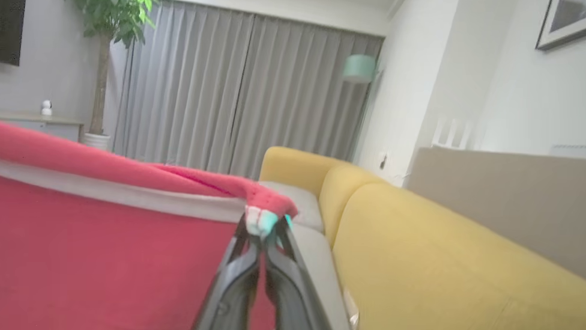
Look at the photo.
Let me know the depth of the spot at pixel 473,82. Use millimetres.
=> About 1653 mm.
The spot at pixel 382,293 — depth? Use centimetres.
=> About 71.3 cm.
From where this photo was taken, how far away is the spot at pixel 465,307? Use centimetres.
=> About 44.9 cm.
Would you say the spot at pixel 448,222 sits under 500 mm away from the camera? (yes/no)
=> No.
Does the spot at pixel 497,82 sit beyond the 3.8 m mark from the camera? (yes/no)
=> No.
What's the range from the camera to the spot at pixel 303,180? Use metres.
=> About 2.782 m.
